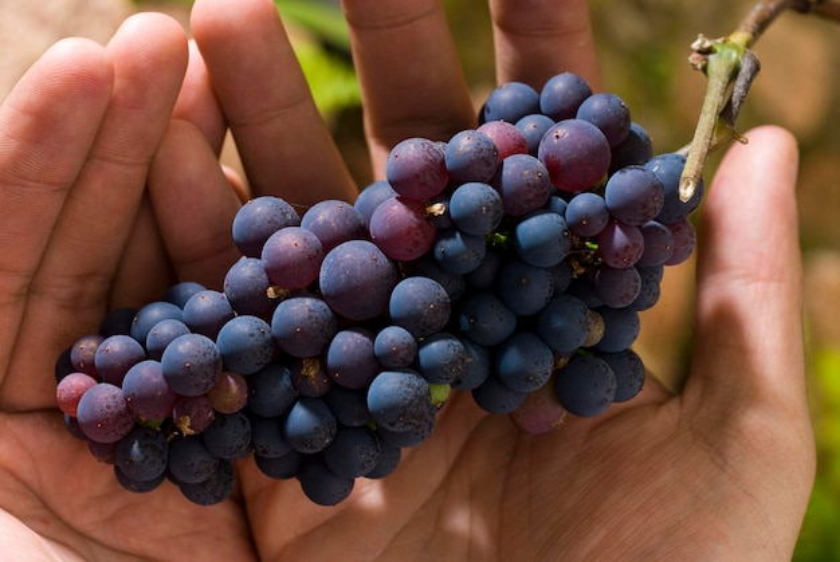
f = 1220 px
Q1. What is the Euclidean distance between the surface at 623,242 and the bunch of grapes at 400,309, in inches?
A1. Around 1.9 inches.

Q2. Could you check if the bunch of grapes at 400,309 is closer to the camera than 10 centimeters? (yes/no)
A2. No

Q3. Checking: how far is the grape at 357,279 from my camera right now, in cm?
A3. That's 25.2 centimeters.

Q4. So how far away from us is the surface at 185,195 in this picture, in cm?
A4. Roughly 30.0 centimeters.

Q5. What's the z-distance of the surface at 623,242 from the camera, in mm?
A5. I'd say 257 millimeters.

